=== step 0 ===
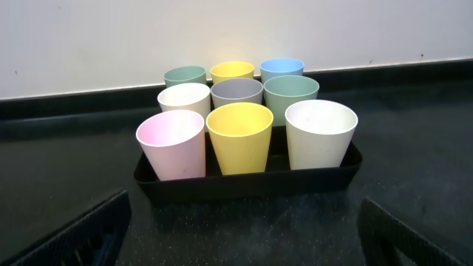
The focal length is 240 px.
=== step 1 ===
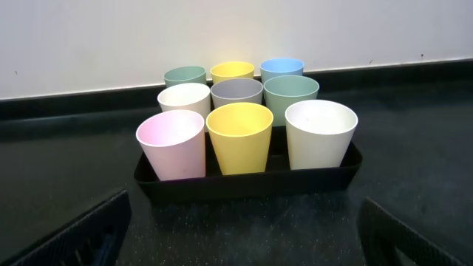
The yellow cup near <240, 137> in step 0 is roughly 6.3 cm across.
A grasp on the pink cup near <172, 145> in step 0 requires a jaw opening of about 6.8 cm.
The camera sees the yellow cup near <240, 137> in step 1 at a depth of 23.7 cm.
